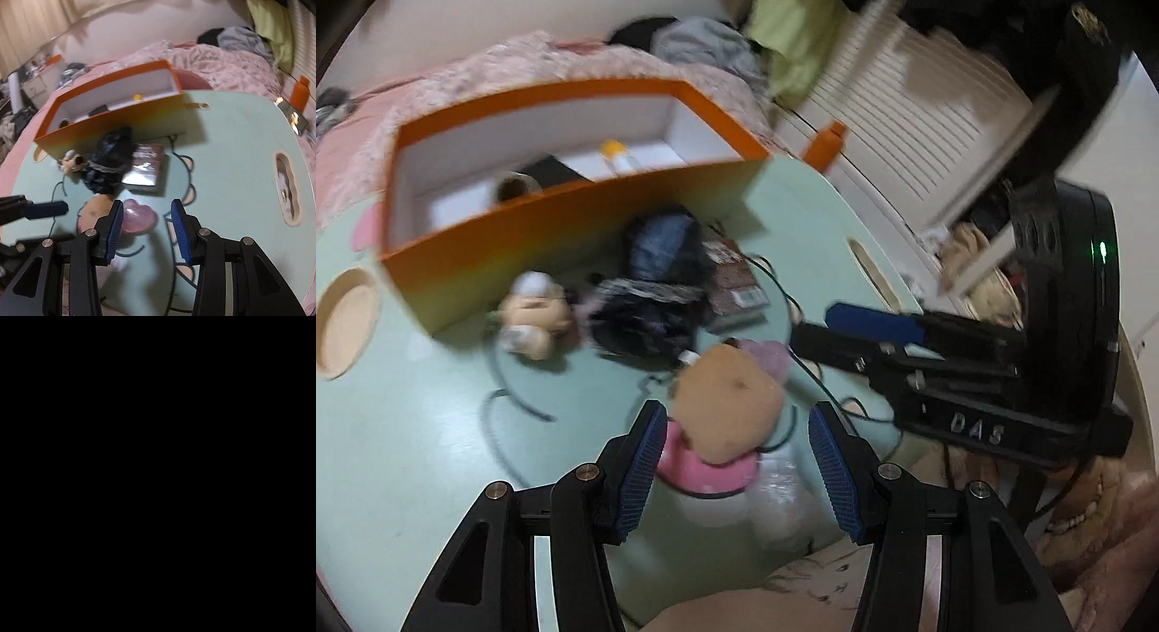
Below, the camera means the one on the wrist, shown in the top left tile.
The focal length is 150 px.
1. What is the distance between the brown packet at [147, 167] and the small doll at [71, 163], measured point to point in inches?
4.4 in
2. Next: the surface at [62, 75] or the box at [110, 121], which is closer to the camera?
the box at [110, 121]
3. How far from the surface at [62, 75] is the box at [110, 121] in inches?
61.6 in
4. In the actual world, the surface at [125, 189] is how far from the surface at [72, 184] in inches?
3.7 in
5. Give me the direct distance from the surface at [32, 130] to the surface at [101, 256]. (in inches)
43.1 in
